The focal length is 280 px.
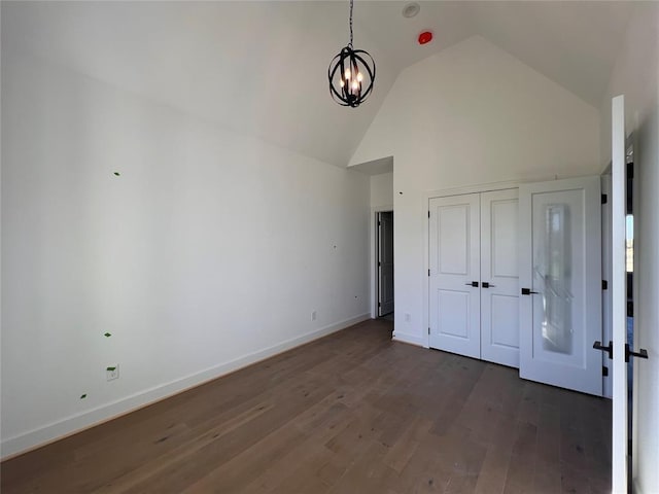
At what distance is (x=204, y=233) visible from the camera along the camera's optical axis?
3164 mm

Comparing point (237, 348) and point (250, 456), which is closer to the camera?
point (250, 456)

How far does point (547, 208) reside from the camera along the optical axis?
3020mm

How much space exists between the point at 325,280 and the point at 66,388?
10.9 ft

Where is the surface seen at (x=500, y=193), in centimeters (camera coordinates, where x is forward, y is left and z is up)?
(346, -215, 67)

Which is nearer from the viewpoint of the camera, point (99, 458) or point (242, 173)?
point (99, 458)

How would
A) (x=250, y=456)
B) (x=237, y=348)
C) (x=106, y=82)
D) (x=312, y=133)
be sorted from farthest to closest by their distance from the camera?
1. (x=312, y=133)
2. (x=237, y=348)
3. (x=106, y=82)
4. (x=250, y=456)

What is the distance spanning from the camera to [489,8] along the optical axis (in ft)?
8.98

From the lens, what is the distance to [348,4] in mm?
2969

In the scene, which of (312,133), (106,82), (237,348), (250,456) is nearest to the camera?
(250,456)

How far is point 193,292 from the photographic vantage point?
121 inches

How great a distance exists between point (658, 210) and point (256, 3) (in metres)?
3.29

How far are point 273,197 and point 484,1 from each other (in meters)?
3.11

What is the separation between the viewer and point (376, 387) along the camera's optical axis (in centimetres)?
297

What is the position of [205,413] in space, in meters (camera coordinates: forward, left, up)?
(2.55, 1.15, -1.54)

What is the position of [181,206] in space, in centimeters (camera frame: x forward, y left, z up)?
(297, 159, 44)

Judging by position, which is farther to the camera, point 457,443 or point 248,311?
point 248,311

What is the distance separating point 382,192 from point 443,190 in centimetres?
183

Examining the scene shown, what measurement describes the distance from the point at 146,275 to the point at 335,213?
3060mm

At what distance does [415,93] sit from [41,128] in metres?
4.34

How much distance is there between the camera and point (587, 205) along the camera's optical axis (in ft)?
9.16

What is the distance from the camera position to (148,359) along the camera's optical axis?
2736 millimetres

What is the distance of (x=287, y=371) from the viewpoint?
338cm
